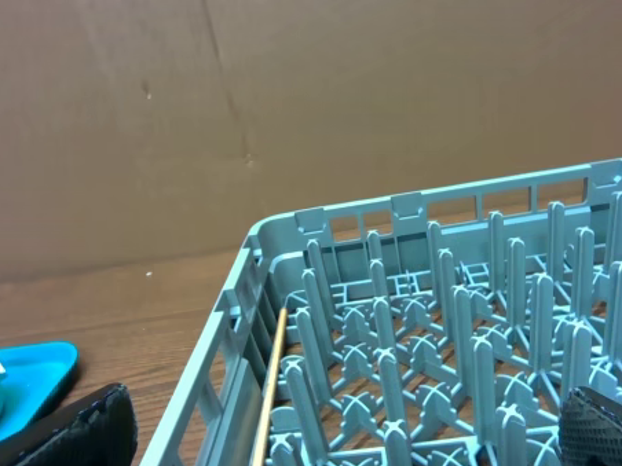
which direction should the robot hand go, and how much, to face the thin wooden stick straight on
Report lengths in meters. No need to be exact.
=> left: 0.06 / down: 0.17
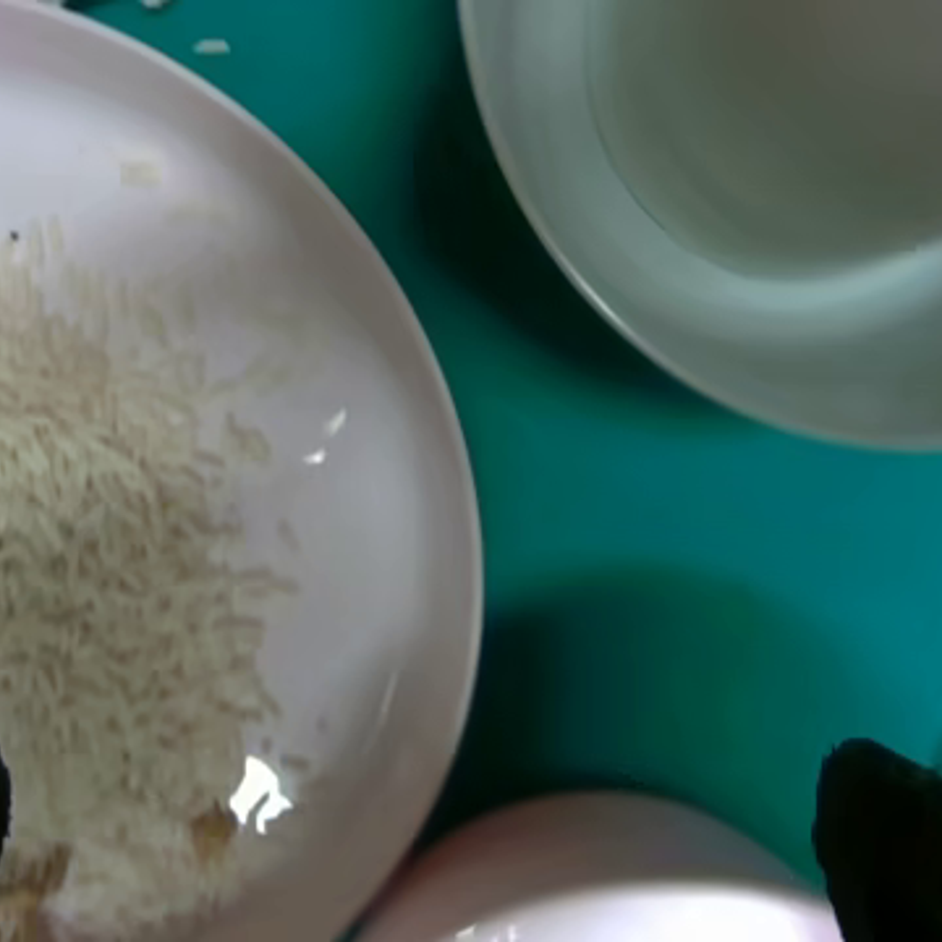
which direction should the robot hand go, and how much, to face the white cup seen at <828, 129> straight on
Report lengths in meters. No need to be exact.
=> right: 0.07 / up: 0.06
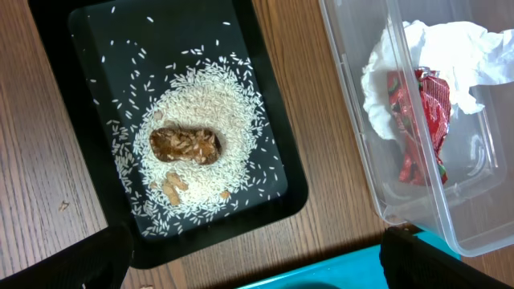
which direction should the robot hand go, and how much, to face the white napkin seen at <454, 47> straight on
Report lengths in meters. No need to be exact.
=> right: 0.23 / up: 0.04
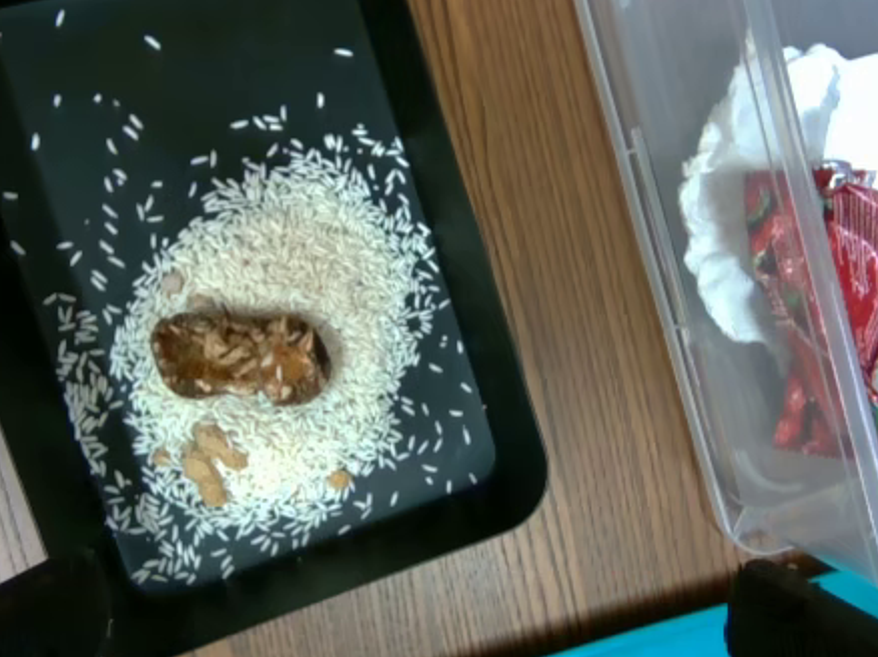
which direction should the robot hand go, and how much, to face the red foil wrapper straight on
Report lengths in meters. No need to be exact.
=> right: 0.18 / up: 0.01
